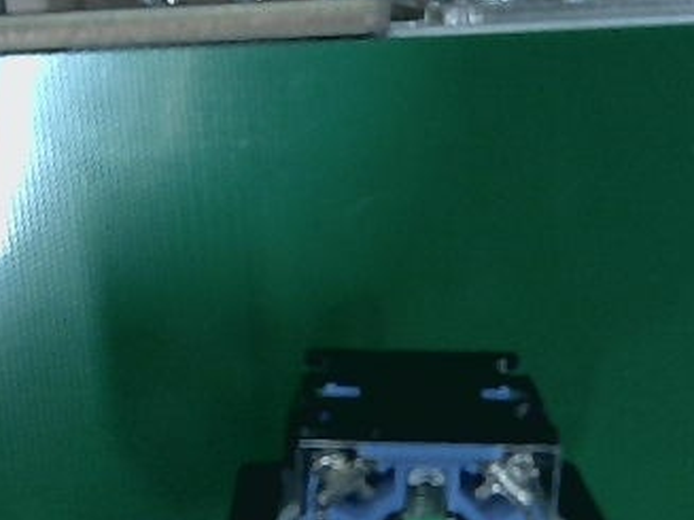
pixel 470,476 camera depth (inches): 5
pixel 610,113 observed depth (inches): 6
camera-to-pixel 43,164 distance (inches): 6
